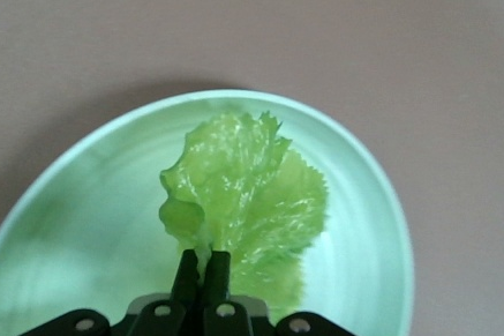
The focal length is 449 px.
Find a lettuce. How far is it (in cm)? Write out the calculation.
Location: (247, 201)
Endpoints: (171, 166), (320, 233)
Size in the image = √((320 − 171)² + (233 − 166)²) = 163 px
True size ≈ 7.0 cm
Distance from the camera = focal length × true size ÷ size in the image = 449 × 7.0 ÷ 163 = 19.3 cm
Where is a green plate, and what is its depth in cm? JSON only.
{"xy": [68, 235], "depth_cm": 17.6}
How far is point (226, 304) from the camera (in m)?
0.120
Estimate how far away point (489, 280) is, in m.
0.287
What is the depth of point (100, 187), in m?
0.179
